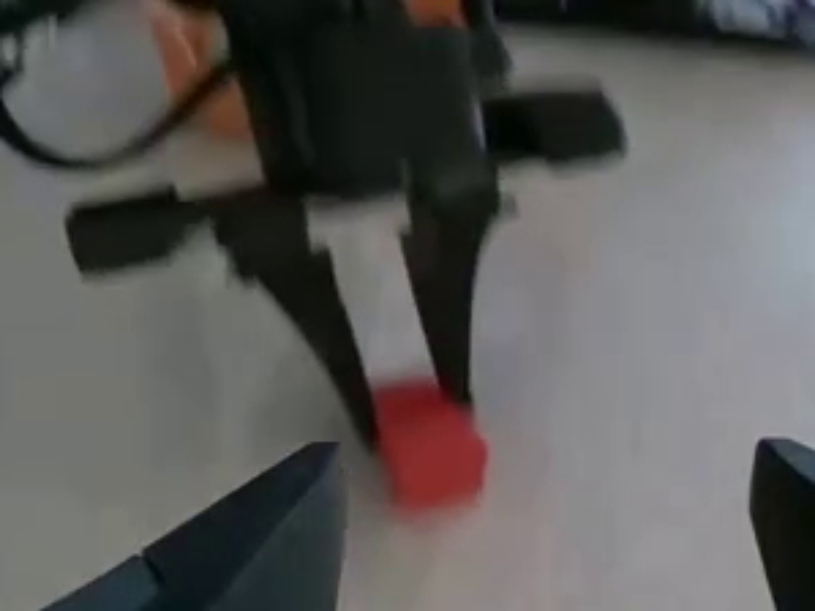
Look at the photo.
How wide does the red block located at <429, 440> measure?
3.3 cm or so.

Camera-to-red block located at <429, 440> range?
Roughly 28.6 cm.

